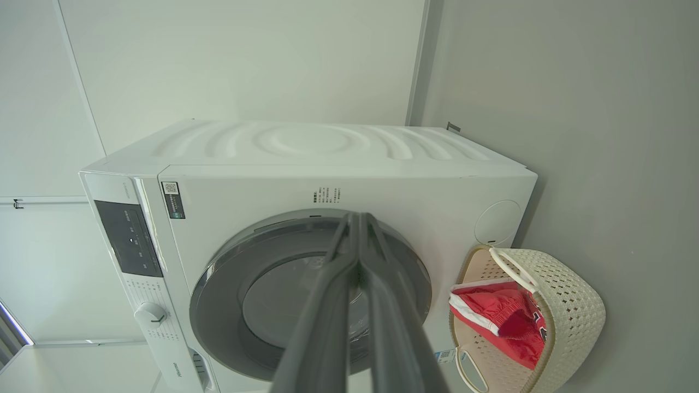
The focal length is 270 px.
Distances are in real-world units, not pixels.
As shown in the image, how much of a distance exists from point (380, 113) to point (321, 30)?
0.321 metres

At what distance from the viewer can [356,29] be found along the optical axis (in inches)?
33.59

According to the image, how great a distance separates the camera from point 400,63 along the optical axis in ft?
2.983

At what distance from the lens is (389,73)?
918 millimetres

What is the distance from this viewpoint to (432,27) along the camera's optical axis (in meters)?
0.891

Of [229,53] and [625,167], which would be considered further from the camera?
[229,53]

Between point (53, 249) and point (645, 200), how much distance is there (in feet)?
5.767

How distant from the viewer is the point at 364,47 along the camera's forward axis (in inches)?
34.49

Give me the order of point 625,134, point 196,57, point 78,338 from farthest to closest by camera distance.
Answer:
1. point 78,338
2. point 196,57
3. point 625,134

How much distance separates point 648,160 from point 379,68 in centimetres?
77.4

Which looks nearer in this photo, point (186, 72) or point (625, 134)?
point (625, 134)

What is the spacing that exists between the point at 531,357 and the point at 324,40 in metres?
0.974

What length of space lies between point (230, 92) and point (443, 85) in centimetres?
70.1

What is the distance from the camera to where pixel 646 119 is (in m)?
0.335

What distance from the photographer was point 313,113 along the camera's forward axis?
3.090ft

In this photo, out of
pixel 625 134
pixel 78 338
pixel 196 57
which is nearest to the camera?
pixel 625 134

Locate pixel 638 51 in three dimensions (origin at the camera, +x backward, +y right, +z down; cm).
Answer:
(-32.9, 38.4, -22.3)

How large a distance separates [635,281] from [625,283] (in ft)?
0.041

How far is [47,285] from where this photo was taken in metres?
1.116

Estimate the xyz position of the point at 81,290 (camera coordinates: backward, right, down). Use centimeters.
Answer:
(-114.7, -117.9, 31.4)

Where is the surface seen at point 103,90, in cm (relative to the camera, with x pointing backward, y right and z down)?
(-84.0, -79.2, -41.8)

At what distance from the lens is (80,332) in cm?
124.5

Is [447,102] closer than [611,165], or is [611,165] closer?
[611,165]
